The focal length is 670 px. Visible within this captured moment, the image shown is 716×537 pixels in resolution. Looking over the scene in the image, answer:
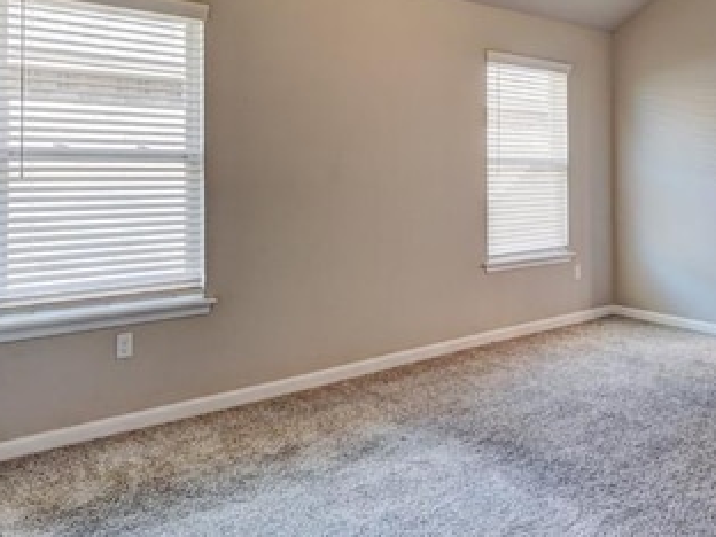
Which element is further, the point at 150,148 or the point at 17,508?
the point at 150,148

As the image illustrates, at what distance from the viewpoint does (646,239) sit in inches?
213

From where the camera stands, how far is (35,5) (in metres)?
3.02

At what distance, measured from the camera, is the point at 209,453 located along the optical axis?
323 centimetres

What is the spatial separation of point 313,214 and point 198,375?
1.07 metres

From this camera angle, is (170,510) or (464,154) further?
(464,154)

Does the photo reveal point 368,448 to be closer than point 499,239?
Yes

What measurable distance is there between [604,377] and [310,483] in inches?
82.3

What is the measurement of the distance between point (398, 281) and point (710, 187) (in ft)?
8.45

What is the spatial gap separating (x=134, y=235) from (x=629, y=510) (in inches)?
99.1

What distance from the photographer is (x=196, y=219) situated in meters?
3.59

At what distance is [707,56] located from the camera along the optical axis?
15.6ft

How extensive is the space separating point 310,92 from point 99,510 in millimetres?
2312

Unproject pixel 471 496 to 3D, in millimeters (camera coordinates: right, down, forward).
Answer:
(457, 879, 2734)

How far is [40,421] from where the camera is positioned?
330cm

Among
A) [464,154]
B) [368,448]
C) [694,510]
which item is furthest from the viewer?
[464,154]

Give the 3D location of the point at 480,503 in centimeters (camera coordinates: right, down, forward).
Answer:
(48, 89, 268)

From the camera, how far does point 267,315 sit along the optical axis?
12.8 ft

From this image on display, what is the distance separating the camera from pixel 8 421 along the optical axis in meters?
3.23

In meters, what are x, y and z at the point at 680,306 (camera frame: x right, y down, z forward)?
(2.59, 0.30, 5.24)

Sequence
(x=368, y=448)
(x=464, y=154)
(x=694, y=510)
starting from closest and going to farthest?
(x=694, y=510)
(x=368, y=448)
(x=464, y=154)

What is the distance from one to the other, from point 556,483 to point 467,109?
2672 millimetres

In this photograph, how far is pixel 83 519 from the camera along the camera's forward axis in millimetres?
2700
